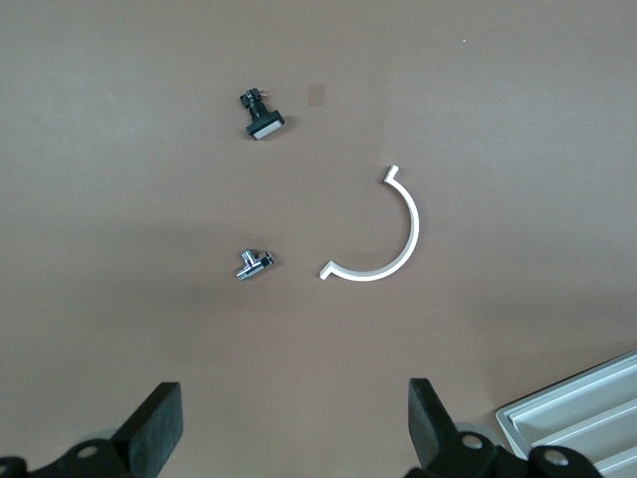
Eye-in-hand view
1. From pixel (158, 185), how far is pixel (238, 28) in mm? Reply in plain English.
Best guess: 249 millimetres.
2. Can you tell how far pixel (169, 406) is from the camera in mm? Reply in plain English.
It's about 139 millimetres away.
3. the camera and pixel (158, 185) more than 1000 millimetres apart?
No
